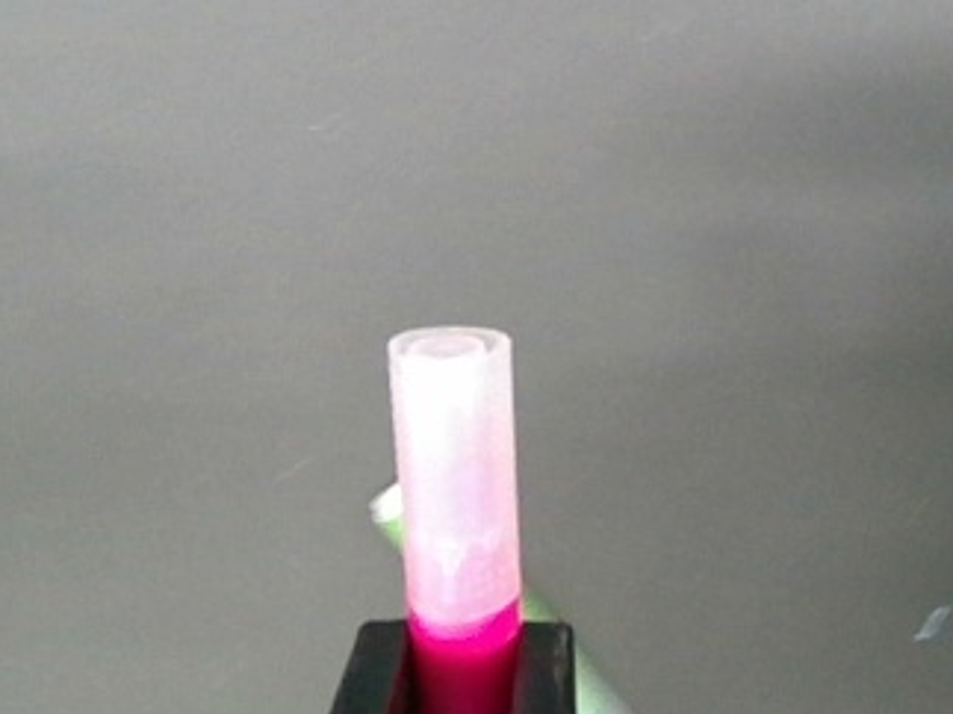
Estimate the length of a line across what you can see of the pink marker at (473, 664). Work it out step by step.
Real size: about 1.3 cm
Endpoints: (417, 667), (515, 662)
Size in pixels = sqrt((515 - 417)^2 + (667 - 662)^2) = 98 px
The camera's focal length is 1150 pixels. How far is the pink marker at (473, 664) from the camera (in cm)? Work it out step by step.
Depth = focal length * real size / size in pixels = 1150 * 1.3 / 98 = 15.3 cm
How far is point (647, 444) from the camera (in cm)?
38.9
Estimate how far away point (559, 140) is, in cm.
35.0
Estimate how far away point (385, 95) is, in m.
0.347
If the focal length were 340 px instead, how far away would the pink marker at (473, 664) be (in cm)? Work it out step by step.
Depth = focal length * real size / size in pixels = 340 * 1.3 / 98 = 4.5 cm
